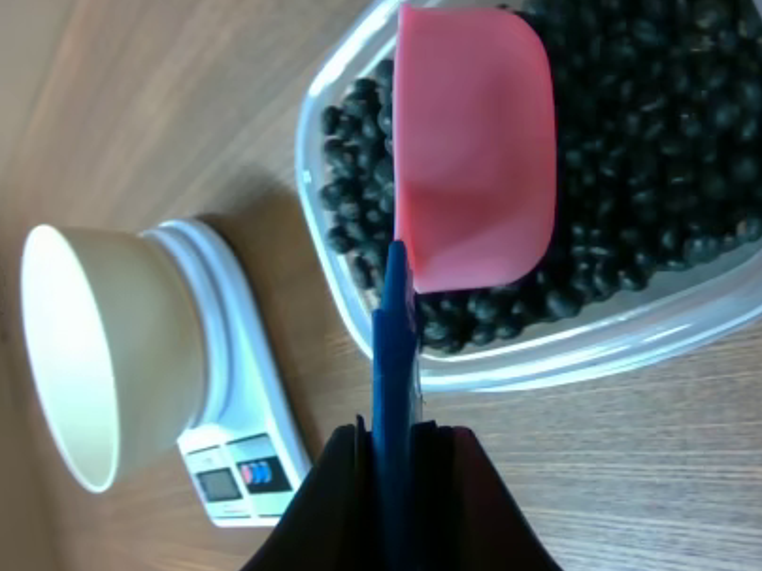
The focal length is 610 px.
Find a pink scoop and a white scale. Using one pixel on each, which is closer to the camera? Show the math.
Pink scoop: pixel (476, 140), depth ≈ 12.9 cm
White scale: pixel (240, 443), depth ≈ 40.1 cm
Depths: 12.9 < 40.1
Closer to the camera: pink scoop
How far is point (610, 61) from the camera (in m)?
0.17
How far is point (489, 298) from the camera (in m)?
0.19
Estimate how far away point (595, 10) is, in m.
0.17
